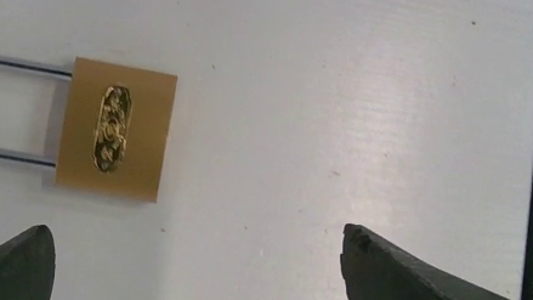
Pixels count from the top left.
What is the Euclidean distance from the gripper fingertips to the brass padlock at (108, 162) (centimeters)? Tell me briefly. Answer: The Euclidean distance from the gripper fingertips to the brass padlock at (108, 162) is 8.9 centimeters.
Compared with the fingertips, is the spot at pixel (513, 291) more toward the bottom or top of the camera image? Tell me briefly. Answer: The spot at pixel (513, 291) is nearer the bottom of the camera image than the fingertips.
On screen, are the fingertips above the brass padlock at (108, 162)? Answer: No.
